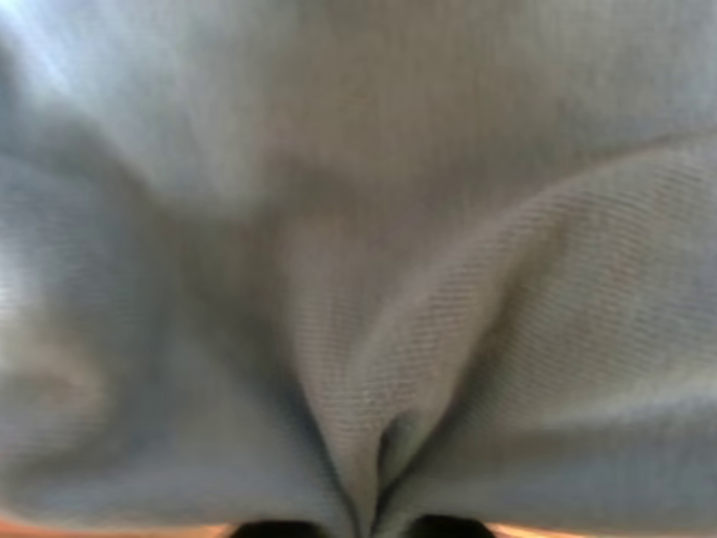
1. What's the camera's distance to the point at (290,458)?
Maybe 8.5 centimeters.
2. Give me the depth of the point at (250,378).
8.6 centimeters from the camera.
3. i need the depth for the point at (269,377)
Roughly 8.6 centimeters from the viewpoint.
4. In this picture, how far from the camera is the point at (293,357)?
It's 8.3 centimeters away.
